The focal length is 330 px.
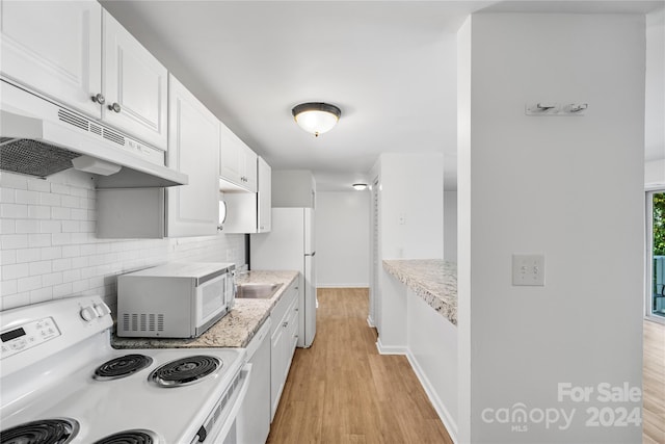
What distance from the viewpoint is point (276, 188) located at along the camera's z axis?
4.65 m

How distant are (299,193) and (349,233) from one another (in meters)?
3.19

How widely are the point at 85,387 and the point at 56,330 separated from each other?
22 cm

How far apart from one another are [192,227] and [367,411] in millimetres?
1964

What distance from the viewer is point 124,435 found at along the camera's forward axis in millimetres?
874

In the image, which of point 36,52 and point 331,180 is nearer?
point 36,52

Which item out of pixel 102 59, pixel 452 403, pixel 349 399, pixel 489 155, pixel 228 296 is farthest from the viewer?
pixel 349 399

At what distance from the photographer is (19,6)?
2.61ft

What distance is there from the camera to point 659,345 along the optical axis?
397cm

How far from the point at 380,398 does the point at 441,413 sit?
0.50 meters

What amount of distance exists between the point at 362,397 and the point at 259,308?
1.37m

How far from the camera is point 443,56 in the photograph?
1568mm

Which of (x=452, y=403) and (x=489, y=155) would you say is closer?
(x=489, y=155)

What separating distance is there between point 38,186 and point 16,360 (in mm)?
599

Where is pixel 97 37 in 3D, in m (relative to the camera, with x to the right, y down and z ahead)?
(-0.75, -0.58, 1.05)

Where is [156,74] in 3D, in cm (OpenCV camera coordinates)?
(-75, -62, 140)

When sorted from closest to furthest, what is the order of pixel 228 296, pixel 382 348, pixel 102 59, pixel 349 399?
pixel 102 59
pixel 228 296
pixel 349 399
pixel 382 348

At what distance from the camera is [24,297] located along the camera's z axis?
1.16 meters

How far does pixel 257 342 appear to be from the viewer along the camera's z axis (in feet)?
5.75

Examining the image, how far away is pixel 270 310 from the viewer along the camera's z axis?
2.14 m

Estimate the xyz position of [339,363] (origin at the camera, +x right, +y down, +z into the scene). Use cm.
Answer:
(7, 149, 349)

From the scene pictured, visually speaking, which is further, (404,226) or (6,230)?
(404,226)

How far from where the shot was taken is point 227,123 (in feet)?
8.41
